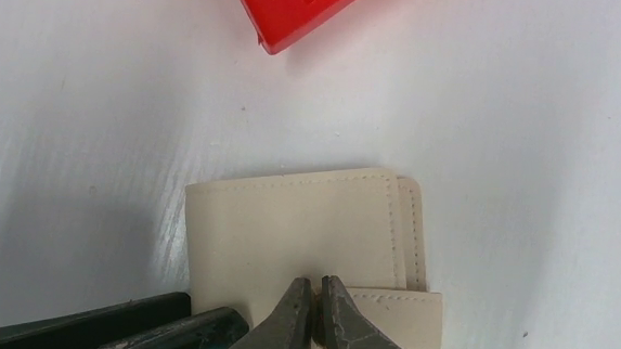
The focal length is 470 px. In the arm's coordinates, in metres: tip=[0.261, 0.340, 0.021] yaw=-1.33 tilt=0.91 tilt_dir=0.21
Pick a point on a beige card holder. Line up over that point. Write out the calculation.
Beige card holder: pixel (297, 231)
Spot straight below the gripper: (313, 281)
Error right in the picture: about -0.005 m
Error up in the picture: about 0.018 m
Picture right, in the arm's axes = (cos(yaw), sin(yaw)) = (cos(-1.33), sin(-1.33)) = (0.238, -0.971)
Picture up, in the arm's axes = (-sin(yaw), cos(yaw)) = (0.971, 0.238)
Move = error right * picture right + error up * picture up = -0.005 * (0.238, -0.971) + 0.018 * (0.971, 0.238) = (0.016, 0.009) m
Goal = tip + move = (0.261, 0.340) + (0.016, 0.009) = (0.277, 0.349) m
Distance to move = sqrt(0.016^2 + 0.009^2) = 0.018 m
Lined up before the move (within 0.02 m)? 0.018 < 0.02, so yes
